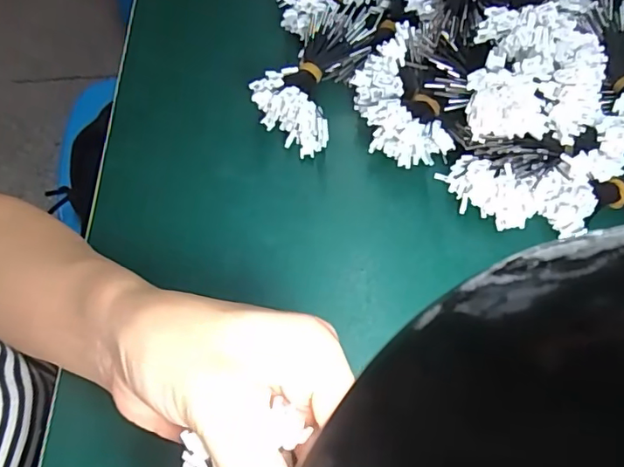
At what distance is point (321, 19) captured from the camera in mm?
354

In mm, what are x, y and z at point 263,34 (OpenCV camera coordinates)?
(-37, -152, 406)

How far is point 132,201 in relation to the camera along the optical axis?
0.349 metres

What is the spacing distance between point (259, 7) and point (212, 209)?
0.597ft

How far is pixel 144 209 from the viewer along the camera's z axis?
34.6 centimetres

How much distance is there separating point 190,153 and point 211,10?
143mm

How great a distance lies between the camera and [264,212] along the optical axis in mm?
333

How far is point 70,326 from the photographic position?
0.226 meters

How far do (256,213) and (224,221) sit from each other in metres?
0.021

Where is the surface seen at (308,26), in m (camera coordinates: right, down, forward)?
(-0.002, -0.144, 0.371)

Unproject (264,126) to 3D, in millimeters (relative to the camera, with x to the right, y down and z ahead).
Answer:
(-32, -71, 354)

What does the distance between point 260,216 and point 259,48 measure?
0.143 m

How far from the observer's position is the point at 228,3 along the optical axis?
428mm

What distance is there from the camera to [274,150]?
1.151 ft

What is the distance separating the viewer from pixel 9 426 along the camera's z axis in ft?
0.954

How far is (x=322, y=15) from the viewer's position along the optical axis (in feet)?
1.170

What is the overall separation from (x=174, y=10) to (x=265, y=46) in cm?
9.3

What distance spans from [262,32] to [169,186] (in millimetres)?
147
